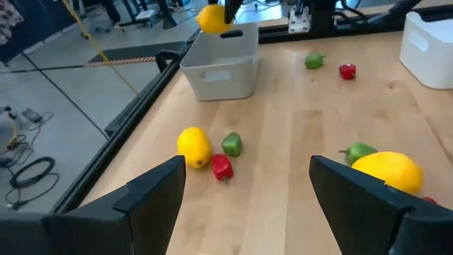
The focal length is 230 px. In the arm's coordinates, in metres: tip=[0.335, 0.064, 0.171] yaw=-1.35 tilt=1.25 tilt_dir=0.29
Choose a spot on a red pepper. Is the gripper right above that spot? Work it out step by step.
Red pepper: pixel (222, 169)
Spot straight below the gripper: below the image
Error right in the image ≈ -0.049 m
Error up in the image ≈ 0.137 m
Image right, in the arm's axes = (cos(yaw), sin(yaw)) = (cos(-1.35), sin(-1.35)) = (0.219, -0.976)
Image up, in the arm's axes = (-sin(yaw), cos(yaw)) = (0.976, 0.219)
Move = error right × image right + error up × image up = -0.049 × (0.219, -0.976) + 0.137 × (0.976, 0.219) = (0.123, 0.078) m
New position = tip + move = (0.335, 0.064) + (0.123, 0.078) = (0.458, 0.142) m
Distance to move = √(0.123² + 0.078²) = 0.146 m
Lined up (within 0.02 m)? 0.146 ≥ 0.02, so no
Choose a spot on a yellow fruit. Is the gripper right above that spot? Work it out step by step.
Yellow fruit: pixel (389, 166)
Spot straight below the gripper: below the image
Error right in the image ≈ 0.137 m
Error up in the image ≈ 0.089 m
Image right, in the arm's axes = (cos(yaw), sin(yaw)) = (cos(-1.35), sin(-1.35)) = (0.219, -0.976)
Image up, in the arm's axes = (-sin(yaw), cos(yaw)) = (0.976, 0.219)
Move = error right × image right + error up × image up = 0.137 × (0.219, -0.976) + 0.089 × (0.976, 0.219) = (0.117, -0.114) m
New position = tip + move = (0.335, 0.064) + (0.117, -0.114) = (0.452, -0.050) m
Distance to move = √(0.117² + (-0.114)²) = 0.163 m
Lined up (within 0.02 m)? 0.163 ≥ 0.02, so no
